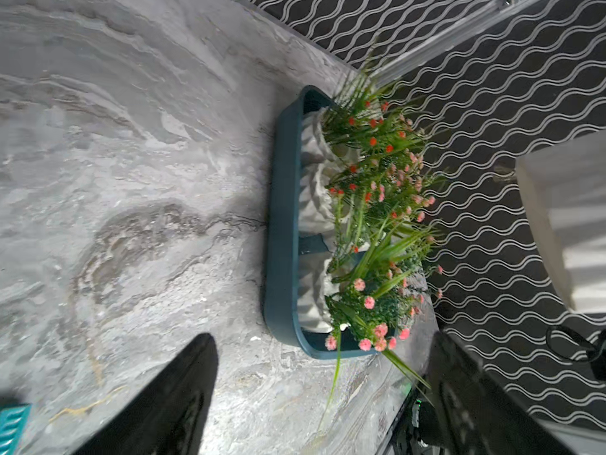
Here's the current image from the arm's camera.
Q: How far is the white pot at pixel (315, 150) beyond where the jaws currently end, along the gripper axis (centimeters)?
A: 32.7 cm
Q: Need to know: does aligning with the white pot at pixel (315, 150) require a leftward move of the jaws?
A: yes
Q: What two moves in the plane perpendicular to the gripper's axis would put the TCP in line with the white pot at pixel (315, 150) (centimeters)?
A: 1.3 cm left, 4.7 cm down
